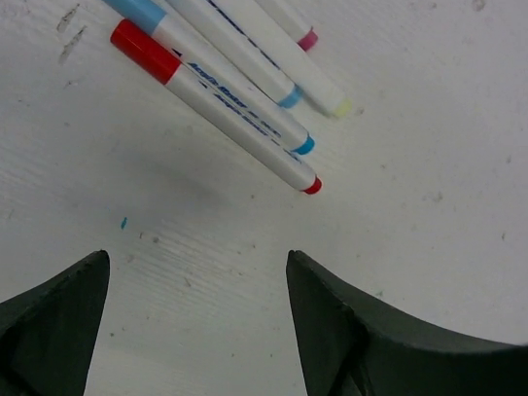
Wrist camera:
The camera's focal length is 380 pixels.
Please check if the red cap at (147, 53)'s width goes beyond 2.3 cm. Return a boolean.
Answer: false
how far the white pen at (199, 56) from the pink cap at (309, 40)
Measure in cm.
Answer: around 5.2 cm
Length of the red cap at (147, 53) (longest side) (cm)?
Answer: around 3.0 cm
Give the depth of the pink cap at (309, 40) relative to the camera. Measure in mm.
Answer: around 175 mm
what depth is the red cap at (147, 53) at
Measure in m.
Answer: around 0.164 m
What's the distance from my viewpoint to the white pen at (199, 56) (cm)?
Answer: around 16.8 cm
